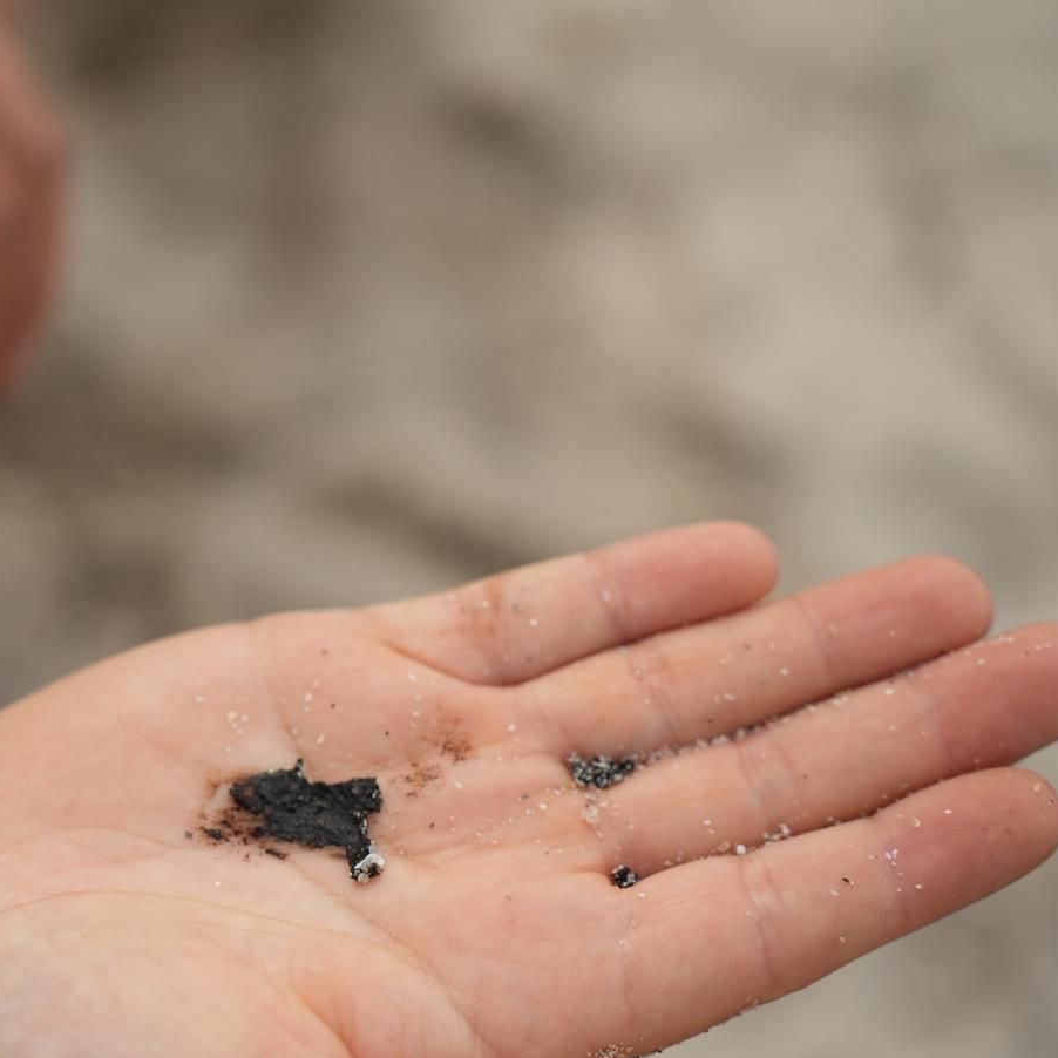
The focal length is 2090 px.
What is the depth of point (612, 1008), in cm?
25.5
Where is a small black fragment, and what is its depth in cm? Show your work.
Location: (313, 812)
Opposite edges: (232, 785), (373, 846)
Size in pixels = sqrt((373 - 232)^2 + (846 - 785)^2) = 154 px
Real size ≈ 2.1 cm
Depth = focal length * real size / size in pixels = 2090 * 2.1 / 154 = 28.5 cm
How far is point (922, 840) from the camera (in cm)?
26.0
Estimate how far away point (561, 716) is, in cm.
29.2
